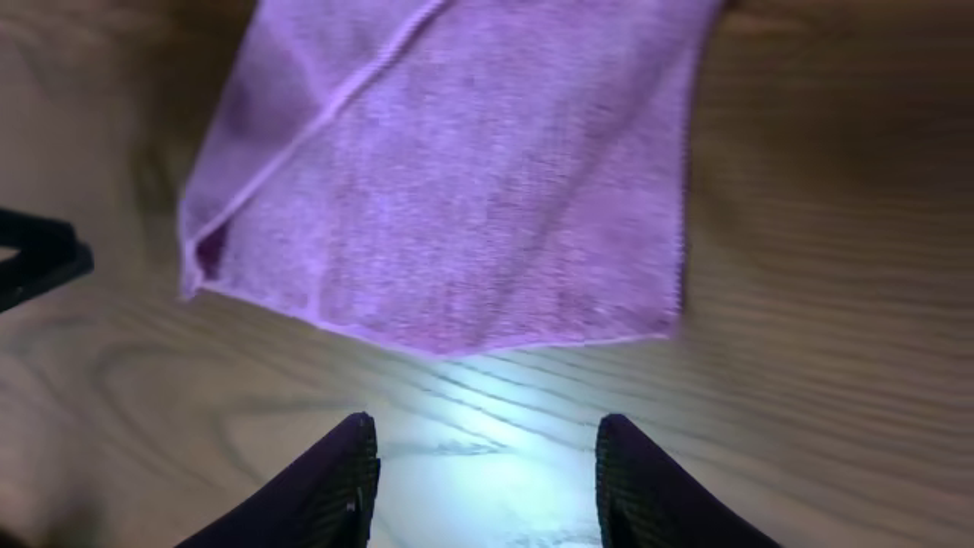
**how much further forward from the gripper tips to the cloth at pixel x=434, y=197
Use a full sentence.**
Along the gripper's pointing direction, the cloth at pixel x=434, y=197 lies ahead of the fingertips by 0.14 m.

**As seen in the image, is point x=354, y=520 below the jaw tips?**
Yes.

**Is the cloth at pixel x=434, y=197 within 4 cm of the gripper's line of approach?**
Yes.

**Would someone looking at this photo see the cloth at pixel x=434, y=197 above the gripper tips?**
Yes.

